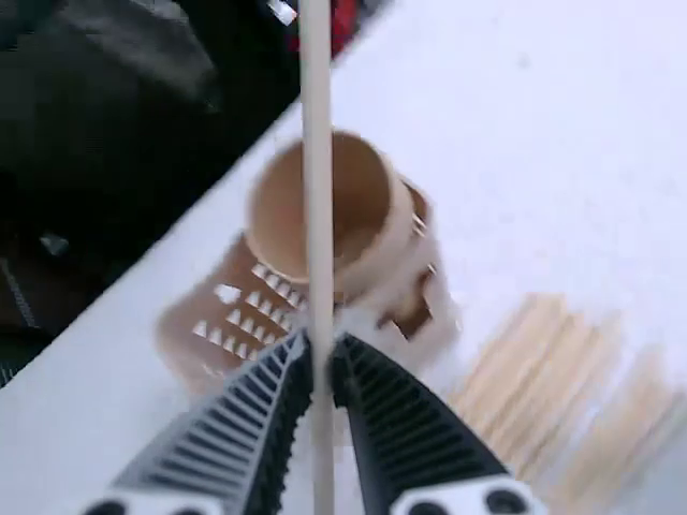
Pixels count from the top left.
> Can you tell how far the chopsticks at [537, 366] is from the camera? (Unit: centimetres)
31.2 centimetres
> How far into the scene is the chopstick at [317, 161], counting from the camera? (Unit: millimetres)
116 millimetres
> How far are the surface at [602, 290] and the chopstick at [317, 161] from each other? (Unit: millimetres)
273 millimetres
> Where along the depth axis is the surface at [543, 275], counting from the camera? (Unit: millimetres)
329 millimetres
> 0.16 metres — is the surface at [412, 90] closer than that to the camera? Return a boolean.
false
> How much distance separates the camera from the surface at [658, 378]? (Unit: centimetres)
29.6 centimetres
